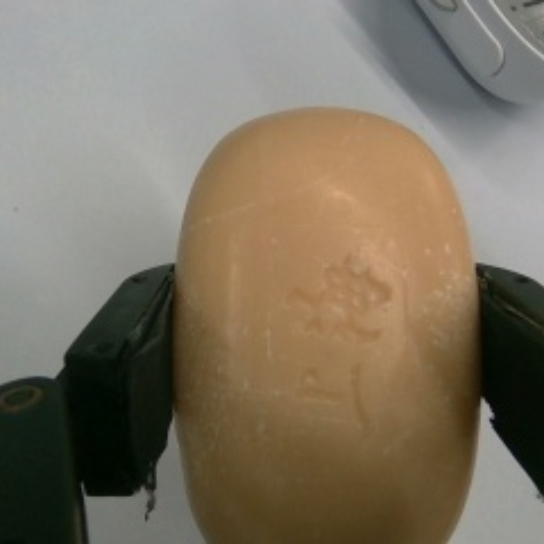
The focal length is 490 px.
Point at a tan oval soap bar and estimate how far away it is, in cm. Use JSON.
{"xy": [327, 357], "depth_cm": 7.6}
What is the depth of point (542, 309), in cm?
8.0
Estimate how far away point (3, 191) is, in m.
0.20
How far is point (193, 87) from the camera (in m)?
0.22
